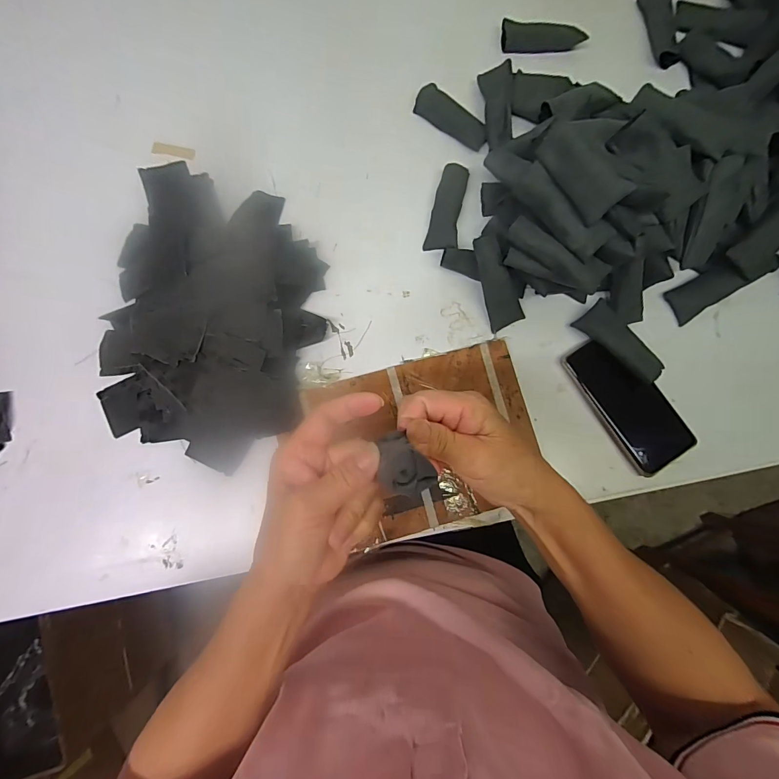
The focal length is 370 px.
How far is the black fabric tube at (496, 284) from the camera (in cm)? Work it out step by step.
Opposite edges: (484, 234), (507, 326)
Real size parallel to the image plane ~ 10.4 cm
Size in the image = sqrt((507 - 484)**2 + (326 - 234)**2) = 95 px
Distance from the camera = focal length * real size / size in the image = 370 * 10.4 / 95 = 40.5 cm
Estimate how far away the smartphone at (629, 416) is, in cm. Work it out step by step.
Opposite edges: (587, 340), (674, 461)
Real size parallel to the image plane ~ 16.5 cm
Size in the image = sqrt((674 - 587)**2 + (461 - 340)**2) = 149 px
Distance from the camera = focal length * real size / size in the image = 370 * 16.5 / 149 = 41.0 cm
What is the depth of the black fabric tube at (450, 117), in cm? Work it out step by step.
Opposite edges: (417, 94), (486, 141)
Real size parallel to the image plane ~ 10.4 cm
Size in the image = sqrt((486 - 417)**2 + (141 - 94)**2) = 83 px
Distance from the camera = focal length * real size / size in the image = 370 * 10.4 / 83 = 46.4 cm
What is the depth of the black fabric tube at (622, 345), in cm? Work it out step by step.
Opposite edges: (586, 311), (652, 382)
Real size parallel to the image plane ~ 11.0 cm
Size in the image = sqrt((652 - 586)**2 + (382 - 311)**2) = 97 px
Distance from the camera = focal length * real size / size in the image = 370 * 11.0 / 97 = 42.0 cm
